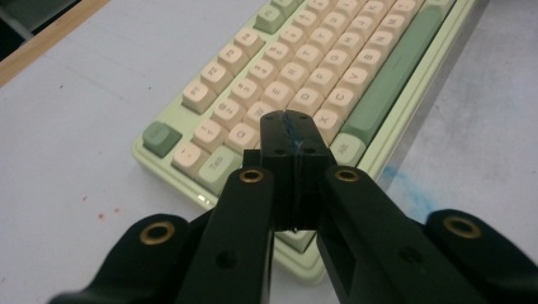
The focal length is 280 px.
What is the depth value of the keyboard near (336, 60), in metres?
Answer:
0.182
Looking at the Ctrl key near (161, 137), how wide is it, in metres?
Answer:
0.020
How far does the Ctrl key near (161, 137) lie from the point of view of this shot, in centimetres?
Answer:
17.0
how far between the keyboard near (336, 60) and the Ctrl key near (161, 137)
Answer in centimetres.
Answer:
12.3
